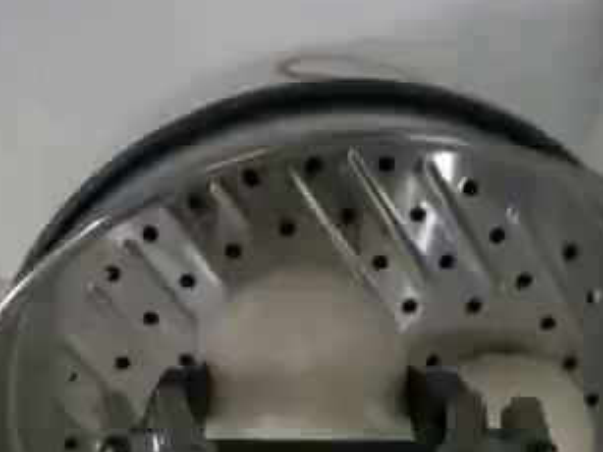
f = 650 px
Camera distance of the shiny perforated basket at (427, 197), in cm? 26
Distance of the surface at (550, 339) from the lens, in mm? 287
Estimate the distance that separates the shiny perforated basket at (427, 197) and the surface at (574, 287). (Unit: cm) 8
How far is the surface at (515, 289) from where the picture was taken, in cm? 28
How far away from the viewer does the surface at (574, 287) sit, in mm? 279
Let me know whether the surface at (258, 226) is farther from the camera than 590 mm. no
